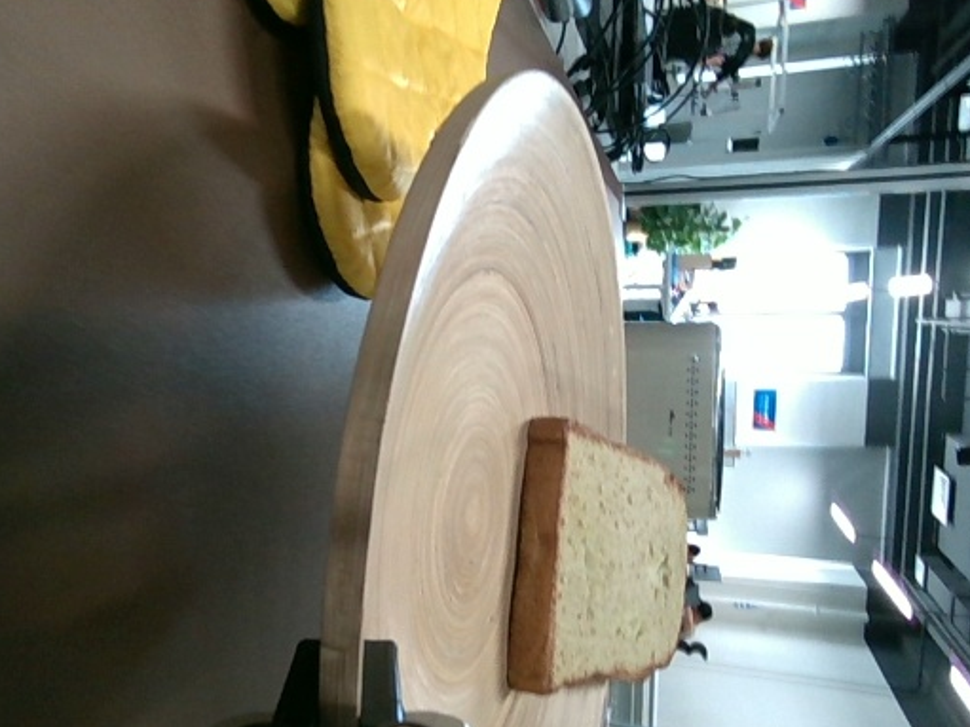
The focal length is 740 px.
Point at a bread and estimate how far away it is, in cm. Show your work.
Position in the image: (598, 591)
Edge pixels: (590, 678), (611, 443)
Size in pixels = sqrt((611 - 590)^2 + (678 - 443)^2) = 236 px
True size ≈ 10.1 cm
Depth = focal length * true size / size in pixels = 740 * 10.1 / 236 = 31.7 cm
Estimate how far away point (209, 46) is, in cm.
22.2
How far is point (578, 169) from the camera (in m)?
0.277
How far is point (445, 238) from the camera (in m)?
0.214
